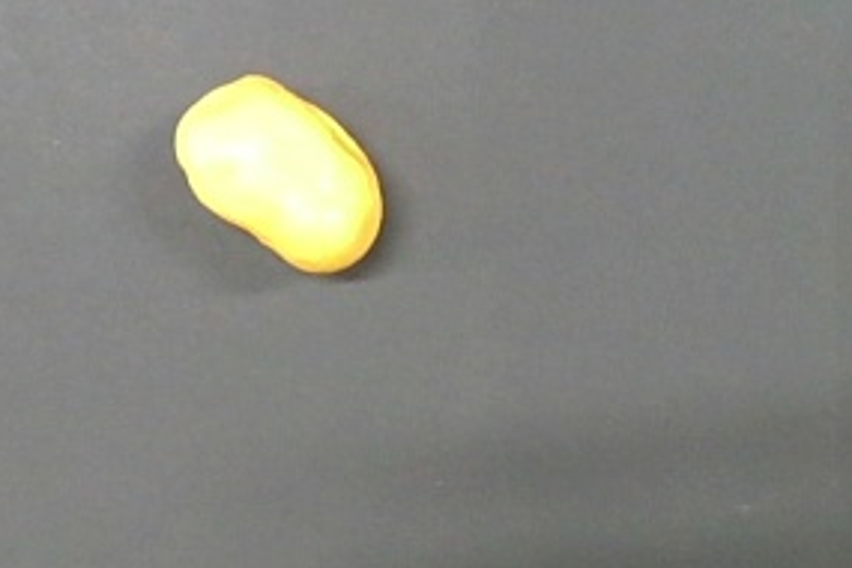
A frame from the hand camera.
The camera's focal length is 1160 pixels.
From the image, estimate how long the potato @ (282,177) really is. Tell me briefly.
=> close to 91 mm
